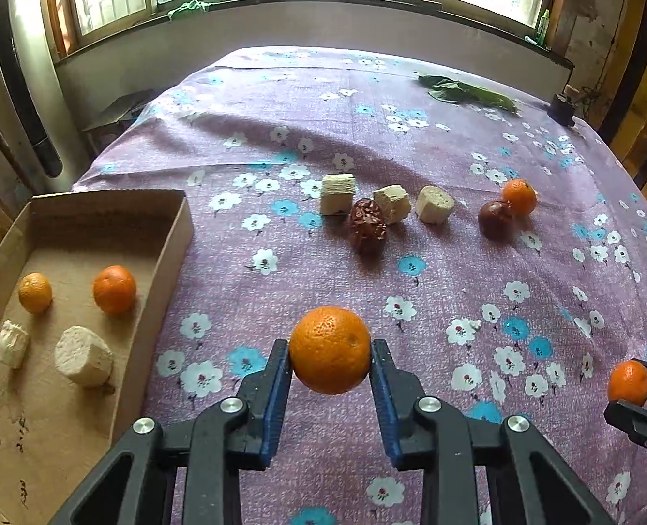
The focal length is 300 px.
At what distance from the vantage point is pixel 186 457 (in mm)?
63

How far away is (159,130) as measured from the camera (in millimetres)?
306

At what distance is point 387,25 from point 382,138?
3.287ft

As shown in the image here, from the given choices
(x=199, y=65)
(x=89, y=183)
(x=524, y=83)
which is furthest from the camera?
(x=199, y=65)

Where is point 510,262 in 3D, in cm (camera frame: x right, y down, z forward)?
(14.8, -0.1, 20.3)

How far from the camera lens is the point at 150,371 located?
0.153 m

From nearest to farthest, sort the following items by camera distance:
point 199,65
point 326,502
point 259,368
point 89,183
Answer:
point 326,502
point 259,368
point 89,183
point 199,65

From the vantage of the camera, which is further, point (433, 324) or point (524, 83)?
point (524, 83)

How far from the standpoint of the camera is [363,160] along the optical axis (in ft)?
0.851

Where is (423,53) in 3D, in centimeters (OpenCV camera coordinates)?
(40.1, -85.9, 94.4)

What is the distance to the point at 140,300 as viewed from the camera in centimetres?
17.8

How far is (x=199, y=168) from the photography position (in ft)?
0.867

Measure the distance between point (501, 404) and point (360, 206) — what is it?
0.163 metres

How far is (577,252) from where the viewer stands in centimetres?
22.4

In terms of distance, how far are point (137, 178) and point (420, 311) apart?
296 mm

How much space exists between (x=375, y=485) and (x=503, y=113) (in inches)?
21.38

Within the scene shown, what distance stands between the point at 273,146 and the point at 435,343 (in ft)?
0.788

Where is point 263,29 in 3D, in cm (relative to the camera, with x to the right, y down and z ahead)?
(-25.7, -97.9, 94.5)

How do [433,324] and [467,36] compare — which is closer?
[433,324]

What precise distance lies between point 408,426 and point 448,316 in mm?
127

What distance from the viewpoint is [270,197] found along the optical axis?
247 millimetres

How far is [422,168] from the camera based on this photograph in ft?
0.904

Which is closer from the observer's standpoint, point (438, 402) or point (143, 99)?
point (438, 402)
